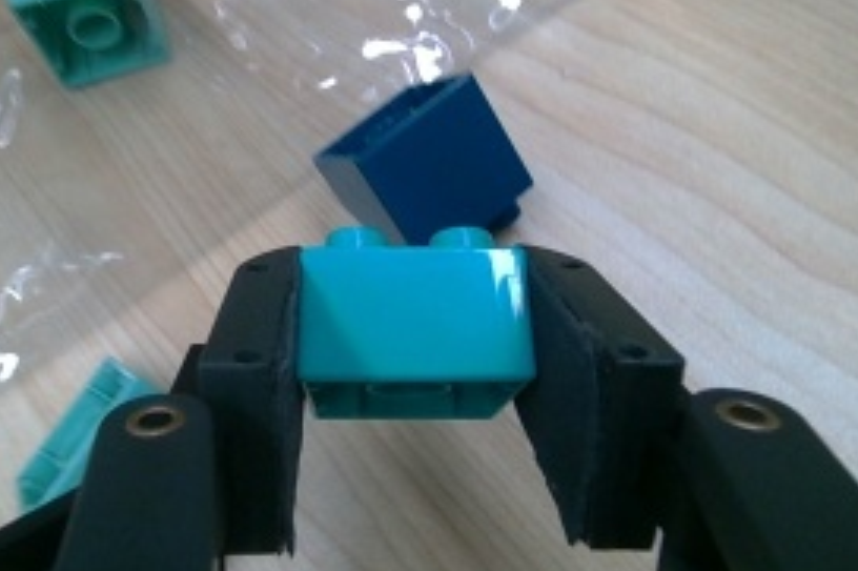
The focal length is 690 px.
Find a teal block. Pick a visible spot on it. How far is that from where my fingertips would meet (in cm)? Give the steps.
Where the fingertips would meet: pixel (403, 292), depth ≈ 11.2 cm
Teal block: pixel (411, 310), depth ≈ 9.1 cm
Forward = object depth − fingertip depth = 9.1 − 11.2 = -2.1 cm
Right of the fingertips ≈ 0.0 cm
Down from the fingertips ≈ 0.1 cm
Straight-line distance = √(forward² + right² + down²) = √((-2.1)² + 0.0² + 0.1²) = 2.1 cm
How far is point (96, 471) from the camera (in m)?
0.061
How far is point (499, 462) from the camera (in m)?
0.138
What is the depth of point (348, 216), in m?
0.166
